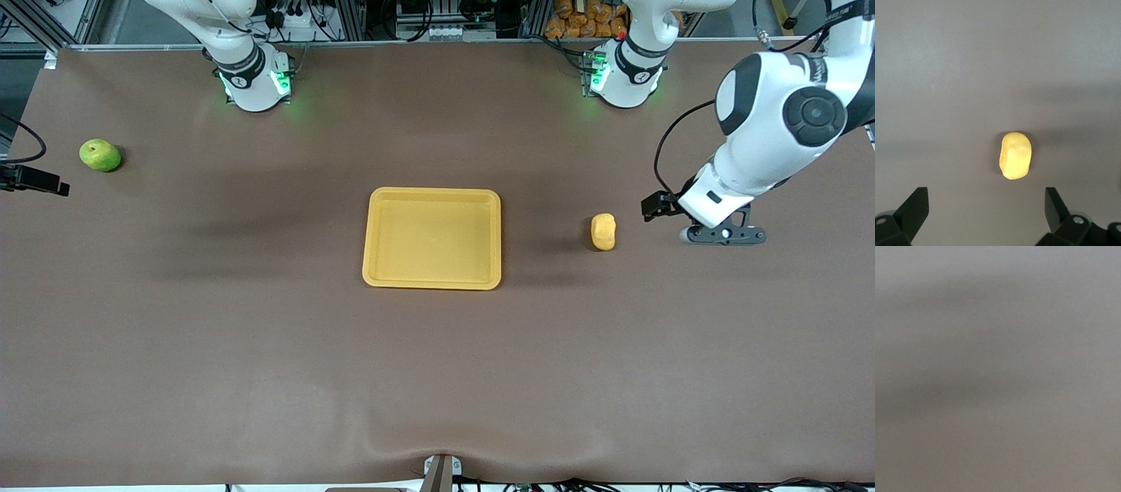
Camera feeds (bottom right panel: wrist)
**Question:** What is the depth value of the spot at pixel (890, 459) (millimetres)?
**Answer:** 570

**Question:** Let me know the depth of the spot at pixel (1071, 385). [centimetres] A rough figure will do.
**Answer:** 54

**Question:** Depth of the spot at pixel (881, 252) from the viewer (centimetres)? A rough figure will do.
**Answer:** 49

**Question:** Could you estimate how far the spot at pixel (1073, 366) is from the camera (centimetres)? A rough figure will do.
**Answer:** 53

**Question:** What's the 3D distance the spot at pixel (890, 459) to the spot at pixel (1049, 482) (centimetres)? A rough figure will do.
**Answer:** 22

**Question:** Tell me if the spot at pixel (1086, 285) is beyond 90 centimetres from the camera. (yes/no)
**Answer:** no

